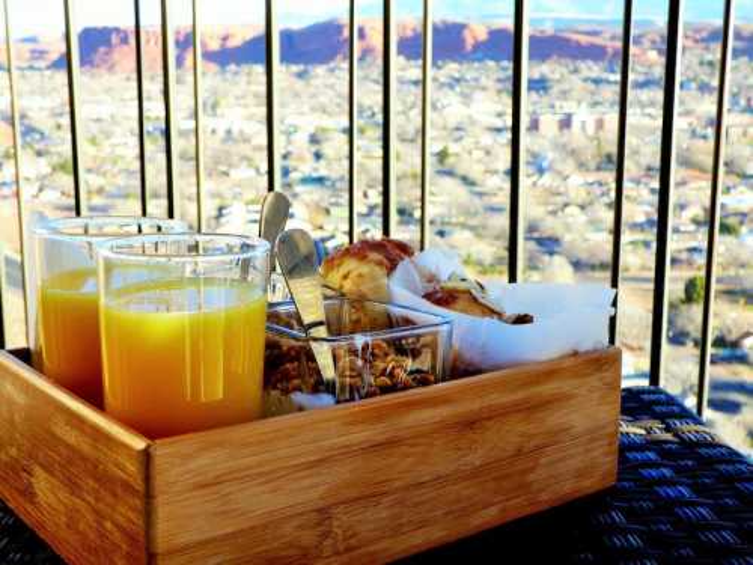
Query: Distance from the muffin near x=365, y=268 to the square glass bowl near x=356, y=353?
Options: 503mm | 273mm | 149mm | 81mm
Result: 149mm
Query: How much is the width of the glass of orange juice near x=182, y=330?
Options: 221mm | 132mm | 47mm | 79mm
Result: 79mm
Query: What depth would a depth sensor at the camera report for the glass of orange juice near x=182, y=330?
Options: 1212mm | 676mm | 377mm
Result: 676mm
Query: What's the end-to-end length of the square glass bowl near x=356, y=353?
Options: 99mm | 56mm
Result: 99mm
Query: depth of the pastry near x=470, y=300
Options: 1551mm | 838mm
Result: 838mm
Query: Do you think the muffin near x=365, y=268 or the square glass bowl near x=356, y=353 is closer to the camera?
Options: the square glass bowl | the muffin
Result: the square glass bowl
